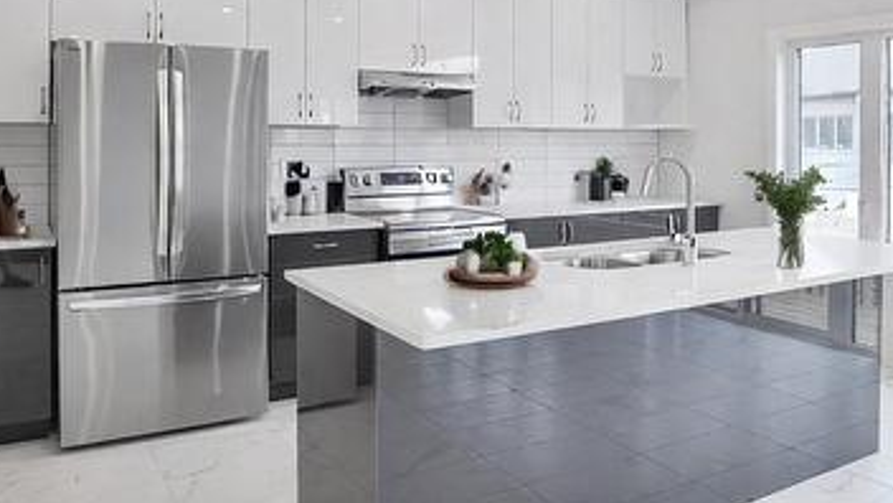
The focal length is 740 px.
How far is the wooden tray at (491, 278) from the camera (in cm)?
233.4
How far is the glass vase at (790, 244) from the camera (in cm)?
279.5
